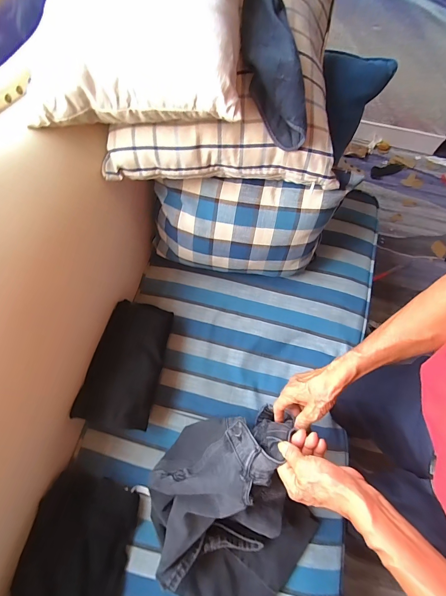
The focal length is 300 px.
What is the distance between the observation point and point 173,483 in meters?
0.548

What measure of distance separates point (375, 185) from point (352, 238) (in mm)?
704

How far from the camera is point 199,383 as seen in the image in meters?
0.780

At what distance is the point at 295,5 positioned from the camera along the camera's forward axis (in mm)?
502

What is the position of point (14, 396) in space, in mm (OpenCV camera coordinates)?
(-484, 224, 713)

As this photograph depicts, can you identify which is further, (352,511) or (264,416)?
(264,416)

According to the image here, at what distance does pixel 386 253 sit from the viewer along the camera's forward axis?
51.08 inches

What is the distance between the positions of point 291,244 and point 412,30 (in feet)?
3.303

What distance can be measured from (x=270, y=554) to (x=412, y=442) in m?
0.419

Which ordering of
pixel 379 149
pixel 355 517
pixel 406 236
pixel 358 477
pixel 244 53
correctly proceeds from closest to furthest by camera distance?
pixel 355 517 → pixel 358 477 → pixel 244 53 → pixel 406 236 → pixel 379 149

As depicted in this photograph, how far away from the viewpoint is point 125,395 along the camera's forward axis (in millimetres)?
664

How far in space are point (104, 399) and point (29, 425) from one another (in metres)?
0.233

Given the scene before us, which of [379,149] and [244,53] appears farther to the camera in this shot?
[379,149]

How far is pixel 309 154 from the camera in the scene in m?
0.547

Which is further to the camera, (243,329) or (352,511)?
(243,329)

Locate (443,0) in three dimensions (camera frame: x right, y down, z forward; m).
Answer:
(0.704, -0.951, 0.879)

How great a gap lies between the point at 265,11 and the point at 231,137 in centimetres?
19.4

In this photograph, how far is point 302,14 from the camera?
20.14 inches

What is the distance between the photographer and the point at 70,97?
461mm

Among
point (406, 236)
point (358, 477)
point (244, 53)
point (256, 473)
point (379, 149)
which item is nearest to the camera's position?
point (358, 477)

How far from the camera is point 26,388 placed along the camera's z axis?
731 millimetres

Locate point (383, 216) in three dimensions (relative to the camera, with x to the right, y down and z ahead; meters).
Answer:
(0.755, -0.386, 1.348)

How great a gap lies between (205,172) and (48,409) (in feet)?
2.248
